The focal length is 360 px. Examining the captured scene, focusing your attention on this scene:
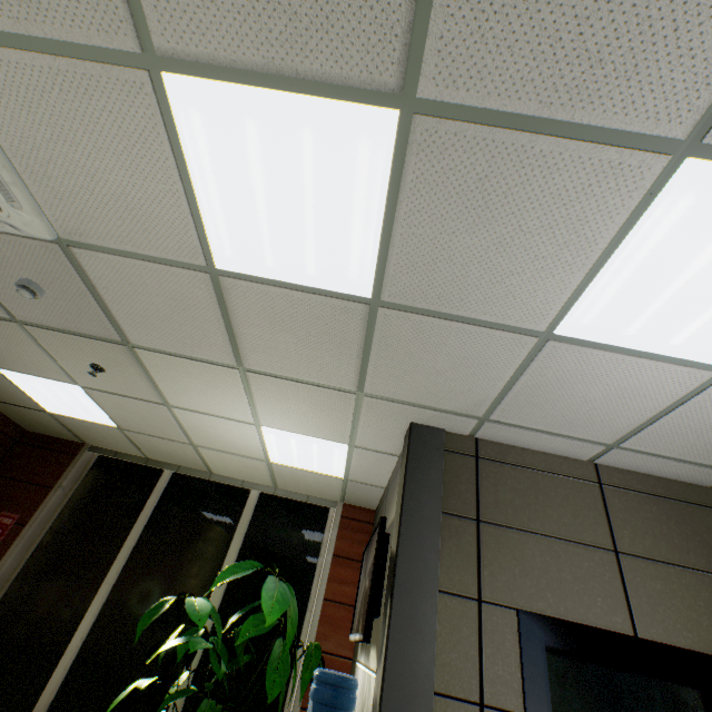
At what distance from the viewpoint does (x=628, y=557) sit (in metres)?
2.56

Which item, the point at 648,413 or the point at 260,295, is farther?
the point at 648,413

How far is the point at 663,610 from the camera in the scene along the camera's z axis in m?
2.38

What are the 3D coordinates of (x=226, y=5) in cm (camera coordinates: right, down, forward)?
(-44, -119, 120)

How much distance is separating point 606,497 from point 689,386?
3.83 feet

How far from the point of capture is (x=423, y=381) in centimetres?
259

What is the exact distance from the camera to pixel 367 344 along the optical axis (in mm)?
2422

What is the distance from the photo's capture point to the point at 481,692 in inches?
80.7

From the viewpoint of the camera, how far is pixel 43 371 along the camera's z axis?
3.72 m

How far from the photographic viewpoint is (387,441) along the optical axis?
11.3ft

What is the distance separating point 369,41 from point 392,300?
1149 mm

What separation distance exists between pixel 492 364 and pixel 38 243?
3.01 m

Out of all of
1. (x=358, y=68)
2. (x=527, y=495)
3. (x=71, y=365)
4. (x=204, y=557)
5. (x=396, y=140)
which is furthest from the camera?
(x=204, y=557)

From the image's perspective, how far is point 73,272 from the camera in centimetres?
242

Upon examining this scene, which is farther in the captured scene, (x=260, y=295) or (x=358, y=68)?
(x=260, y=295)

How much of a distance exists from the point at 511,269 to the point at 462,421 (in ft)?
4.90

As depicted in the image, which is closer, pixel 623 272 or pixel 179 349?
pixel 623 272

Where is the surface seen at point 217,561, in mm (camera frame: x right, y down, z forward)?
(-1869, 2770, 4805)

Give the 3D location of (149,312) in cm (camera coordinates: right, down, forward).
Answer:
(-150, -32, 259)

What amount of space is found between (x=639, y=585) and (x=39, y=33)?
4.39m

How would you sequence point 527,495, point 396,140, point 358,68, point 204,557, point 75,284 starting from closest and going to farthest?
point 358,68 < point 396,140 < point 75,284 < point 527,495 < point 204,557

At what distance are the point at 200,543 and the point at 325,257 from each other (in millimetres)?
4762

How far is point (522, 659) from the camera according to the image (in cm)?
213
